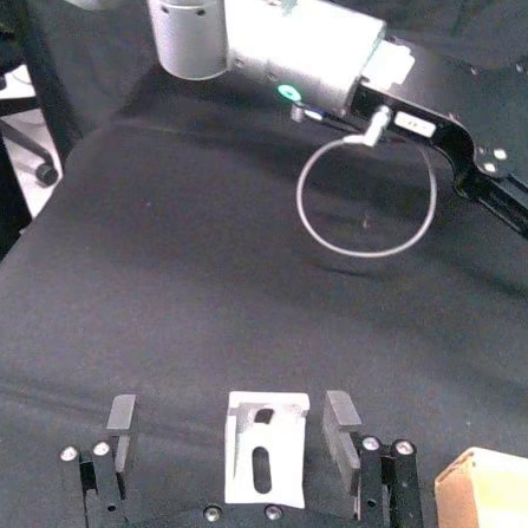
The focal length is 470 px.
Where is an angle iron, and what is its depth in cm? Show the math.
Location: (266, 438)
Opposite edges: (225, 446), (304, 451)
Size in pixels = sqrt((304 - 225)^2 + (451 - 446)^2) = 79 px
Physical size: about 3.7 cm
Distance = focal length * physical size / size in pixels = 470 * 3.7 / 79 = 22.0 cm
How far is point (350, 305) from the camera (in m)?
0.295
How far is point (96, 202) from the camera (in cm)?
35.2
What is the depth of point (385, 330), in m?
0.282
